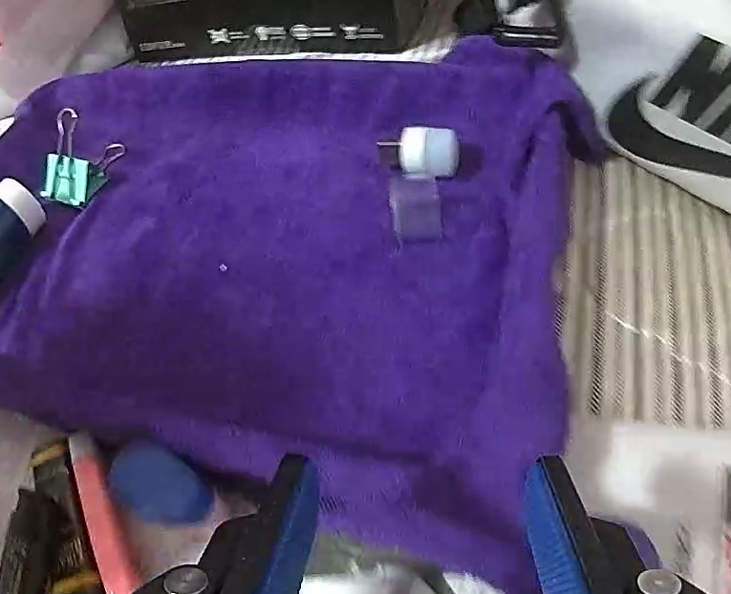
Looking from the camera, how much further away is the purple towel seen at (x=277, y=284) than the surface at (x=366, y=523), in centimeters? Reply in plain English.

The purple towel seen at (x=277, y=284) is 7.9 cm farther back.

